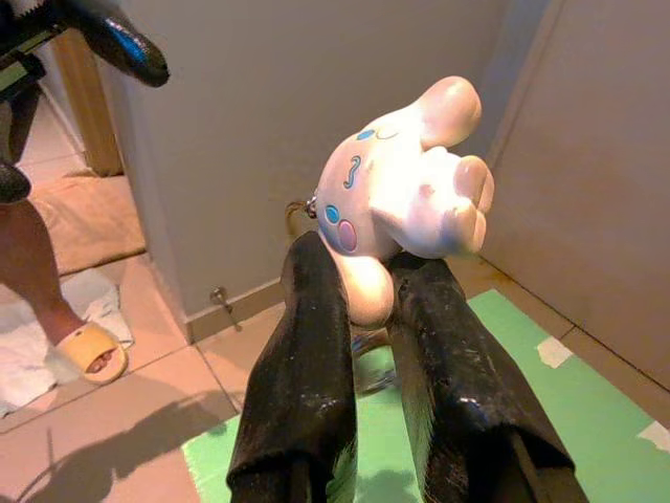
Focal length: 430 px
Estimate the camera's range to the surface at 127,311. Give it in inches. 43 in
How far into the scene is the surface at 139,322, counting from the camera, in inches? 42 in
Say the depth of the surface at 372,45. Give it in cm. 82 cm
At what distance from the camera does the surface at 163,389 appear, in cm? 94 cm
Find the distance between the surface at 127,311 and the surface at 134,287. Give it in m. 0.08 m
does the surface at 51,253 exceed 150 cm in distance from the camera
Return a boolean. False
